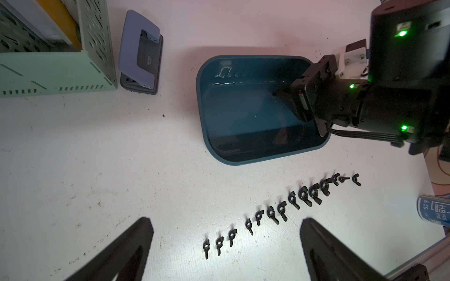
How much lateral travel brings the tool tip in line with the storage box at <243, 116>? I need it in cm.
3.6 to the right

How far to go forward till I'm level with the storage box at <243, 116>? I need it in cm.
23.6

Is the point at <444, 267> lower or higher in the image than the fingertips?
lower

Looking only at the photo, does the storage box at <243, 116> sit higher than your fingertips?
yes

